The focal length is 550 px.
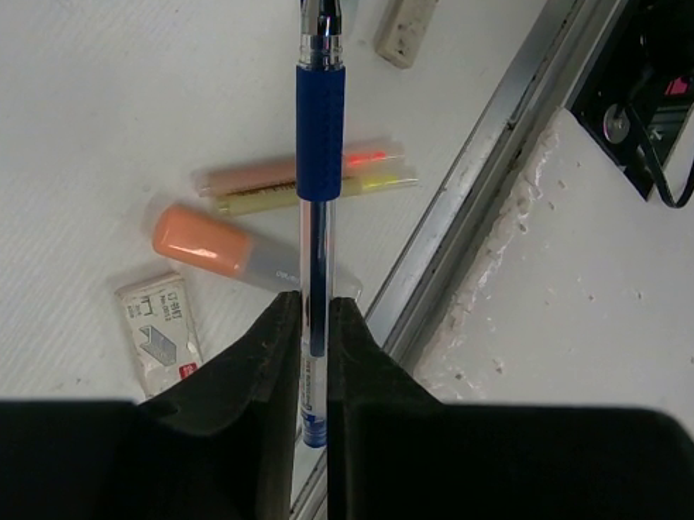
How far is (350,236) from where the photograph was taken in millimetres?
315

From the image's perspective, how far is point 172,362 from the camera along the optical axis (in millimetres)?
261

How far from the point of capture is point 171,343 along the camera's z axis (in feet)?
0.851

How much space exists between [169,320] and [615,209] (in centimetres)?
34.2

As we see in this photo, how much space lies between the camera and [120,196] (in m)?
0.253

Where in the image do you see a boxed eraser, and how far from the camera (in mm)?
(158, 333), 256 mm

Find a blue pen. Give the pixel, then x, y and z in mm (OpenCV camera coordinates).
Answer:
(319, 137), at (-6, -26, 117)

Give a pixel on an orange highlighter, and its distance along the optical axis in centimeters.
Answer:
(206, 243), 25.8 centimeters

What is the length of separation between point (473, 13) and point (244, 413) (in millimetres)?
325

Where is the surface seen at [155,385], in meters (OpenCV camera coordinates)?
(-0.090, 0.059, 0.259)

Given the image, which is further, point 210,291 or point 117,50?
point 210,291

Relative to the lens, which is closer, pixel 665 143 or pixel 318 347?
pixel 318 347

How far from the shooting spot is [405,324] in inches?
13.72

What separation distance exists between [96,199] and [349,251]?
13.6 cm

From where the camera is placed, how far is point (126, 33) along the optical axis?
0.243 meters

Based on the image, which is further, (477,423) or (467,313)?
(467,313)

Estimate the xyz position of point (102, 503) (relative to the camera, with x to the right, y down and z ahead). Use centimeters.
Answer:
(-1.7, 1.7, 3.8)

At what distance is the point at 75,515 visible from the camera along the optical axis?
0.112 feet

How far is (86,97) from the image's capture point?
9.41 inches

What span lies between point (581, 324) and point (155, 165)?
332 millimetres
